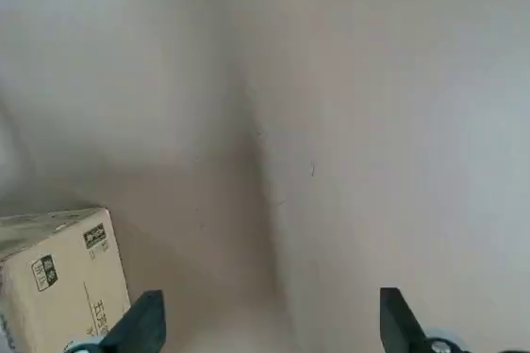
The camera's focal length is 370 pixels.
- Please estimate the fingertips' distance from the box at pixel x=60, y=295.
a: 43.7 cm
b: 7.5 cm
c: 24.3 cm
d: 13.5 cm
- a
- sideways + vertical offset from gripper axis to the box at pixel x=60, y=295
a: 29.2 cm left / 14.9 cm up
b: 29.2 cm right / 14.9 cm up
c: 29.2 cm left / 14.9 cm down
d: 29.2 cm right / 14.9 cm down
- c
